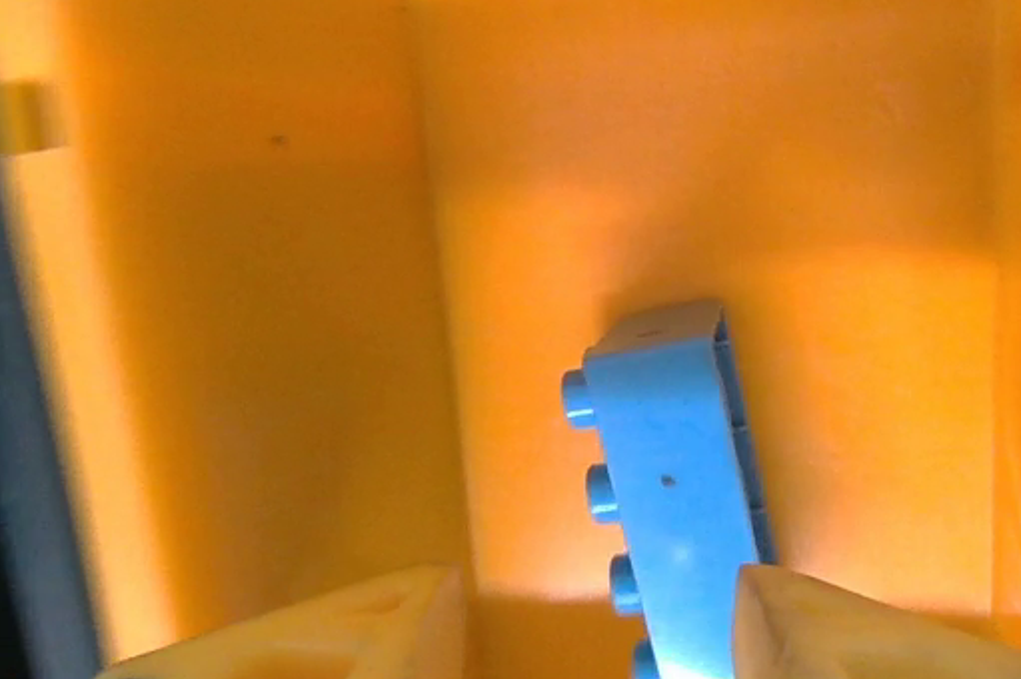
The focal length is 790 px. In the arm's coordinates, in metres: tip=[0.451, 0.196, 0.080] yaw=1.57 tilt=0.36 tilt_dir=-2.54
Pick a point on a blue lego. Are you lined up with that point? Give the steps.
Blue lego: at (656, 386)
Where the gripper would land: (631, 522)
Offset right in the image: about 0.003 m
Offset up in the image: about 0.021 m
Image right, in the arm's axes = (cos(yaw), sin(yaw)) = (cos(1.57), sin(1.57)) = (0.001, 1.000)
Image up, in the arm's axes = (-sin(yaw), cos(yaw)) = (-1.000, 0.001)
Move = offset right * image right + offset up * image up = 0.003 * (0.001, 1.000) + 0.021 * (-1.000, 0.001) = (-0.021, 0.003) m
Target = tip + move = (0.451, 0.196) + (-0.021, 0.003) = (0.430, 0.199) m
Length of the move = sqrt((-0.021)^2 + 0.003^2) = 0.021 m
Lined up (within 0.02 m)? 0.021 >= 0.02, so no
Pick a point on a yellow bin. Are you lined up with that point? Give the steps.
Yellow bin: at (406, 112)
Where the gripper would land: (631, 522)
Offset right in the image: about -0.044 m
Offset up in the image: about 0.061 m
Image right, in the arm's axes = (cos(yaw), sin(yaw)) = (cos(1.57), sin(1.57)) = (0.001, 1.000)
Image up, in the arm's axes = (-sin(yaw), cos(yaw)) = (-1.000, 0.001)
Move = offset right * image right + offset up * image up = -0.044 * (0.001, 1.000) + 0.061 * (-1.000, 0.001) = (-0.061, -0.044) m
Target = tip + move = (0.451, 0.196) + (-0.061, -0.044) = (0.390, 0.152) m
Length of the move = sqrt((-0.061)^2 + (-0.044)^2) = 0.075 m
Lined up (within 0.02 m)? 0.075 >= 0.02, so no
